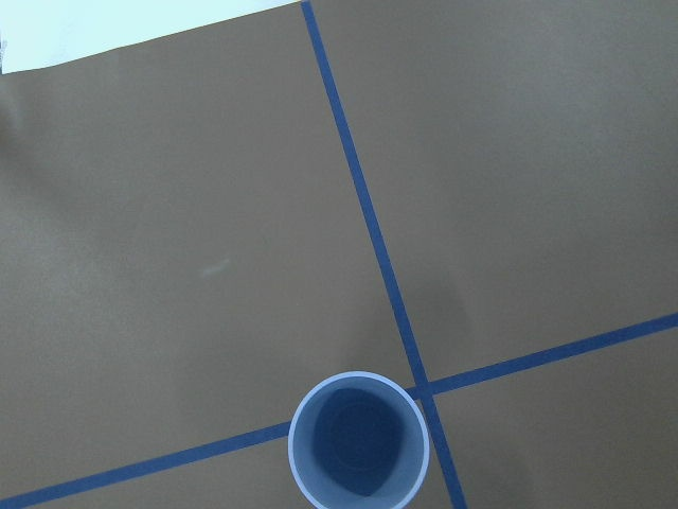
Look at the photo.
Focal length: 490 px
Tell me the distance between the camera and pixel <42, 446>. Measure in cm.
Answer:
39.3 cm
From where the camera stands, is pixel <61, 145> or pixel <667, 407> closer?
Answer:
Pixel <667, 407>
i need the depth for pixel <404, 243>
Measure in cm.
Answer:
42.4 cm
is pixel <643, 224> behind pixel <162, 82> depth-wise
Answer:
No
Let me know the depth of pixel <302, 194>. Measure in cm.
Answer:
44.4 cm
Give me the direct distance from pixel <404, 243> to pixel <667, 407>. Measure in cm.
Answer:
23.8 cm
